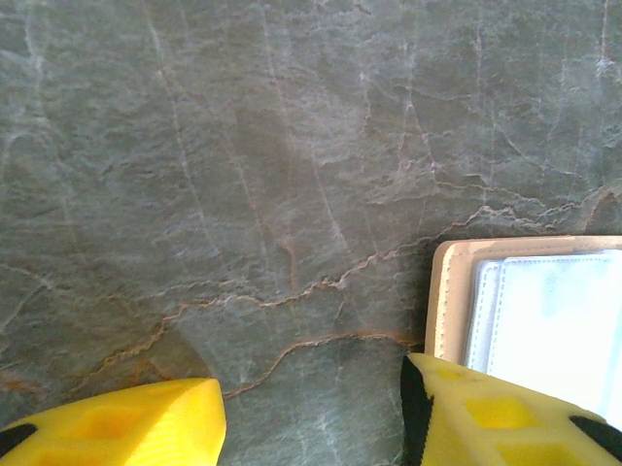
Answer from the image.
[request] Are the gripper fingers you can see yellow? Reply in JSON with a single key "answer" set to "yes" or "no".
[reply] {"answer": "yes"}
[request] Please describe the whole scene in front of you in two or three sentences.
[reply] I'm looking down at a dark grey-green surface with pale and rusty-brown veins running across it. A tan item with stitched edges and pale, plastic-looking sleeves lies at the right, partly out of view. My two yellow gripper fingers reach in from the bottom edge.
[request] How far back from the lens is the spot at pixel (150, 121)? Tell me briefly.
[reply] Estimated at 74 mm.
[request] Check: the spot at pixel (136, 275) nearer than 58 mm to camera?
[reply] No.
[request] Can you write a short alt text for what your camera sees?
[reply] Two yellow gripper fingers hover over a dark, veined stone-look surface beside a tan stitched item with clear or whitish sleeves.
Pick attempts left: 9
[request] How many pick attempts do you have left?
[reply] I have 9 pick attempts left.
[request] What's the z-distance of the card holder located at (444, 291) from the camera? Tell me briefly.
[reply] 98 mm from the camera.
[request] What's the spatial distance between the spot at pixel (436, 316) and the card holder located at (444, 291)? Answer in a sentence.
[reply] I'd say 7 mm.
